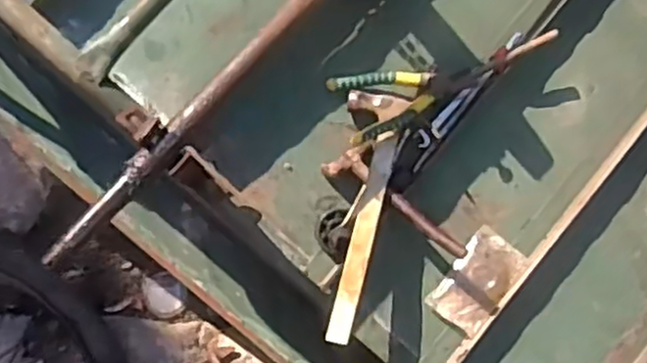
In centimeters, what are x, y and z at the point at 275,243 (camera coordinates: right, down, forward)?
(-6.0, 8.2, 93.9)

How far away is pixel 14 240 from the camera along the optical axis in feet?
4.250

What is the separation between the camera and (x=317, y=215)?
3.112ft

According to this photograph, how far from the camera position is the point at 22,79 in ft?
3.824

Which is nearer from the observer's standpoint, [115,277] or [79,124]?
[79,124]

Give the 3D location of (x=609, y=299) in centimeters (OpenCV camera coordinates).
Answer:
(40.6, 16.8, 98.5)

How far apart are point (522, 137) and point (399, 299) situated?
0.282 meters

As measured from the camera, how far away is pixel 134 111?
32.57 inches

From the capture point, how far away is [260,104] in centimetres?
93.7

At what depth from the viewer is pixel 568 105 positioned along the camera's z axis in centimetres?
99.4

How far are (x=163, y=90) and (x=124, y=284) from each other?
21.18 inches

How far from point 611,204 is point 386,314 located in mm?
359

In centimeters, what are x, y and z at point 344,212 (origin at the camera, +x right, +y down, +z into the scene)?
(2.9, 4.2, 93.3)

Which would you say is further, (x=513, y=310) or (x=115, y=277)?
(x=115, y=277)

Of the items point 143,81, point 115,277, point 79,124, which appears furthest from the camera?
point 115,277

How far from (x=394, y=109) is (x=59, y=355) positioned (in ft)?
2.521

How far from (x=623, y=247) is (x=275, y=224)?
1.633 ft

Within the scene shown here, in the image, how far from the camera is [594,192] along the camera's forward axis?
994 millimetres

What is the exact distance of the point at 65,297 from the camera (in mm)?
1197

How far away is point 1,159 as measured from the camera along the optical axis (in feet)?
4.332

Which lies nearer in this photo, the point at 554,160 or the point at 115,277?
the point at 554,160

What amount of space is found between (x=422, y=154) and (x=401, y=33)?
16.6cm

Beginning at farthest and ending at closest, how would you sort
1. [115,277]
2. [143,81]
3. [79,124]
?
[115,277] → [79,124] → [143,81]
